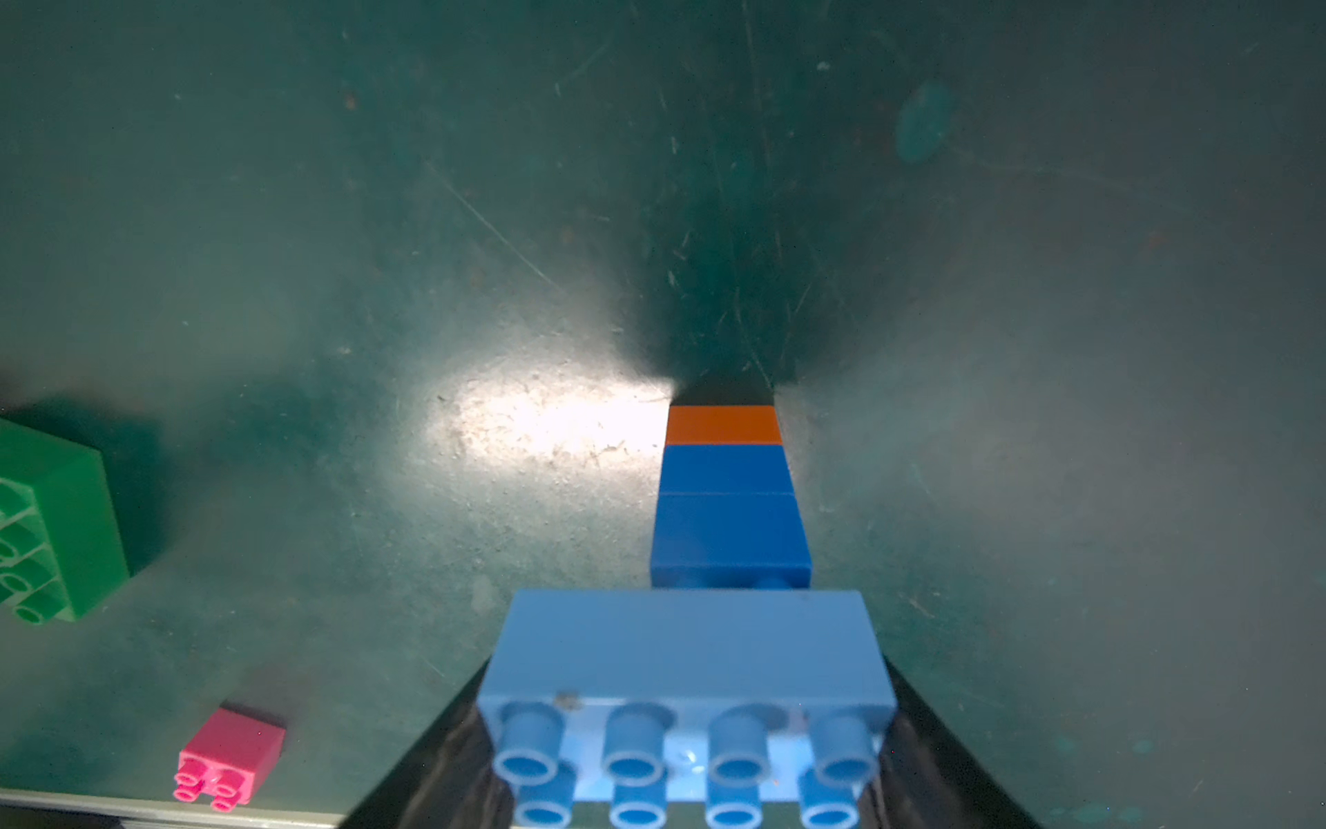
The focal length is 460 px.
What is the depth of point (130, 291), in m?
0.137
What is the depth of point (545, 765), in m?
0.067
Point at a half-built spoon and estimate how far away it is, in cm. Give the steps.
Pixel: (728, 532)
Opposite edges: (658, 496), (795, 496)
Span in the image = 795 - 658 = 137 px
Real span ~ 3.2 cm
Distance from the camera = focal length * real span / span in the image = 460 * 3.2 / 137 = 10.7 cm
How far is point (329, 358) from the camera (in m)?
0.142
